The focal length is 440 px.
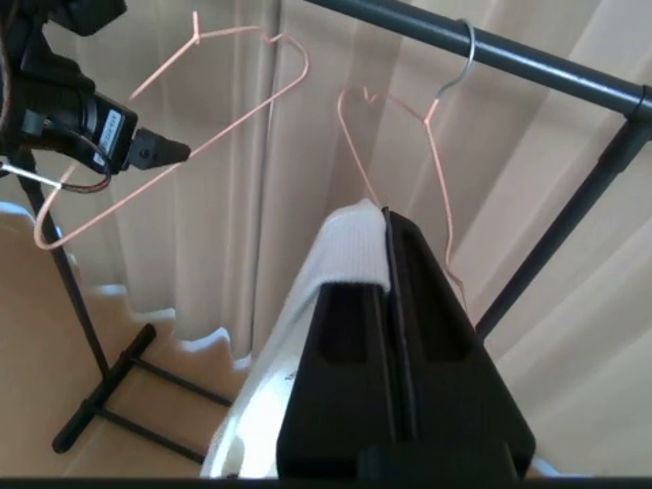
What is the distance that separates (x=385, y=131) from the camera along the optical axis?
2.368 feet

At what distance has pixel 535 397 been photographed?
1075 millimetres

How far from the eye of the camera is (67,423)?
118.9cm

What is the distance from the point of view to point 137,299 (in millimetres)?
1429

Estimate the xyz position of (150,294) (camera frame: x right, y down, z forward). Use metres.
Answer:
(-0.553, 0.156, 1.419)

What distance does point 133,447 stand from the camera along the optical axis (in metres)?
1.198

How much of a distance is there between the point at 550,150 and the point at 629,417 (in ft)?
2.450

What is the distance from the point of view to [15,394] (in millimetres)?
1237

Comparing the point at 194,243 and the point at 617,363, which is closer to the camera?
the point at 617,363

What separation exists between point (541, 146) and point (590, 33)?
0.539 feet

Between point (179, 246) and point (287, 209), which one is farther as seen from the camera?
point (179, 246)

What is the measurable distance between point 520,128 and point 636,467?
41.58 inches

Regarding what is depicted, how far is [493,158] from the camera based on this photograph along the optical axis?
0.689 metres

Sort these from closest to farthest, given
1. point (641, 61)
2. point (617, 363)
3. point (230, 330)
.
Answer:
point (641, 61), point (617, 363), point (230, 330)

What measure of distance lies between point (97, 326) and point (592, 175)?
1.441 meters

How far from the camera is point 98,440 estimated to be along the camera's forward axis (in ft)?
3.921

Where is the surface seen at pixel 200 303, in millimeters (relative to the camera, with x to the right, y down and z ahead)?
(-365, 173, 1311)

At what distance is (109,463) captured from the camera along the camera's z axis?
116.5cm

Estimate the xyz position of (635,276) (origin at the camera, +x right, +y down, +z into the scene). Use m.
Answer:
(0.529, 0.054, 0.729)

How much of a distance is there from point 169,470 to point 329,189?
0.864m

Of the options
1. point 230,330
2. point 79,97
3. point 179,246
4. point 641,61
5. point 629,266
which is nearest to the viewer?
point 79,97

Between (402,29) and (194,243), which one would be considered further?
(194,243)

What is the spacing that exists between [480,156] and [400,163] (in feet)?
0.453
